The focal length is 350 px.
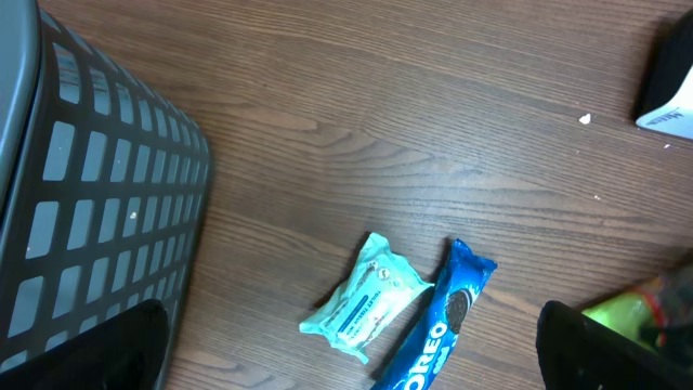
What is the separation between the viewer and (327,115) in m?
0.391

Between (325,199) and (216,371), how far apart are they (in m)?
0.233

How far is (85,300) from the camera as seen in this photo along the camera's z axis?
205 mm

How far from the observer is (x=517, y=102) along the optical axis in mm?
383

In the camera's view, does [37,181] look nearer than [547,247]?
Yes

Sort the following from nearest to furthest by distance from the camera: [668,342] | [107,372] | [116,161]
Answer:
[107,372], [116,161], [668,342]

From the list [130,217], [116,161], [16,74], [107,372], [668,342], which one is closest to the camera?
[107,372]

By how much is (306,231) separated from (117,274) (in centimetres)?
19.4

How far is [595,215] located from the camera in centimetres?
38.1

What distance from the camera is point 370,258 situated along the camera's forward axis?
36.4 cm

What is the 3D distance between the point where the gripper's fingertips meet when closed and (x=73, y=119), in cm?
16.4

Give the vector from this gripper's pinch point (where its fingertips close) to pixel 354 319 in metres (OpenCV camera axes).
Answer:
(0.007, 0.089, 0.257)

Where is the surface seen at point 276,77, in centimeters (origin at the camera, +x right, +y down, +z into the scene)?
(-8.0, -13.3, 39.2)

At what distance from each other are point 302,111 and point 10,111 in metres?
0.277

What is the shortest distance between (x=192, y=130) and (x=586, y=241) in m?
0.421

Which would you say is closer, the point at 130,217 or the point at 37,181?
the point at 37,181

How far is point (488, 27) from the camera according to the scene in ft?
1.258

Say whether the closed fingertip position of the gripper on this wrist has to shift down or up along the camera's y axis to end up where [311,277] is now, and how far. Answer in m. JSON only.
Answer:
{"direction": "down", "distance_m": 0.058}

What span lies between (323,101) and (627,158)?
0.338 m

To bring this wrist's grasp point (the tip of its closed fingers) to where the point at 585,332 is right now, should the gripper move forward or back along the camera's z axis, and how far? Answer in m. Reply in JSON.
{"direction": "back", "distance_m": 0.021}

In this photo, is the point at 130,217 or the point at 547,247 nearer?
the point at 130,217

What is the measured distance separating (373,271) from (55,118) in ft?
0.920

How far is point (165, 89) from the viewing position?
39.6 centimetres

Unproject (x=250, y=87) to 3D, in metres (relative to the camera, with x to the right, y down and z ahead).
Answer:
(-0.110, -0.122, 0.393)

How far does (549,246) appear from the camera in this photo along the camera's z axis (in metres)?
0.383

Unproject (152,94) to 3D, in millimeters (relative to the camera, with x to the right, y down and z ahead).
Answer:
(-143, -74, 254)

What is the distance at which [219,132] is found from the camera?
1.296 ft
